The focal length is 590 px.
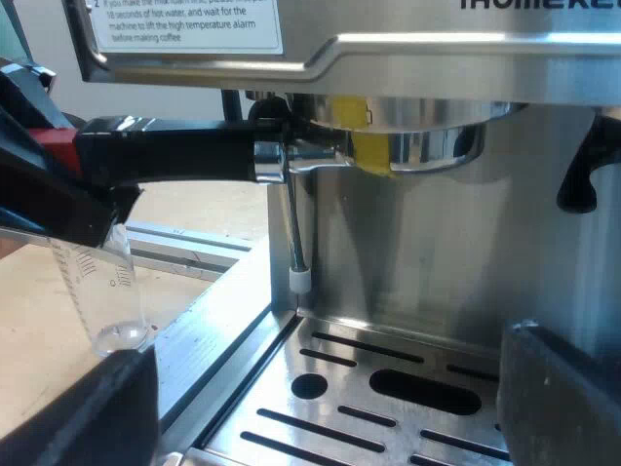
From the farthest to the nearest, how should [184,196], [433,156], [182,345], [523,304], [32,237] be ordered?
[184,196]
[32,237]
[182,345]
[523,304]
[433,156]

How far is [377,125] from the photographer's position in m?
0.189

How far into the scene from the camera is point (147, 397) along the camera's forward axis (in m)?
0.100

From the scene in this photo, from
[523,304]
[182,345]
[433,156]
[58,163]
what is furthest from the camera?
[182,345]

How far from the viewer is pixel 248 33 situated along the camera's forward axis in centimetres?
17.4

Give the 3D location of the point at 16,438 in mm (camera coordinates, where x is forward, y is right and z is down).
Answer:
(74, -36, 25)

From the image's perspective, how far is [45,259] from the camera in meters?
0.581

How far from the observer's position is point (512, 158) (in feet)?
0.887

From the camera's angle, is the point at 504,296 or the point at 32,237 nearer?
the point at 504,296

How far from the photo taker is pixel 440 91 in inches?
6.21

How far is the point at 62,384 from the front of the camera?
1.369 ft

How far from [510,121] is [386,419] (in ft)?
0.488

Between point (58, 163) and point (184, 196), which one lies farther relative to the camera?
point (184, 196)

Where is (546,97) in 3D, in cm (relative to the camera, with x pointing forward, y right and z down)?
(14.7, 5.8, -3.3)

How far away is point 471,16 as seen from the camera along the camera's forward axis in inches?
5.75

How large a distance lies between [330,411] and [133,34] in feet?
0.626

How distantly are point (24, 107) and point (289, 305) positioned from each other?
0.183 metres

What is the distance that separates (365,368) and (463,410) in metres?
0.055

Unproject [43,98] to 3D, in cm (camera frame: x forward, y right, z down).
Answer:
(27.9, -12.2, -6.1)

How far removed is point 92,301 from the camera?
16.38 inches

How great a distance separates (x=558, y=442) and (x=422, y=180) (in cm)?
21.5

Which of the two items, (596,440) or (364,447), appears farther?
(364,447)

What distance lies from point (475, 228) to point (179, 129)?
0.486 ft
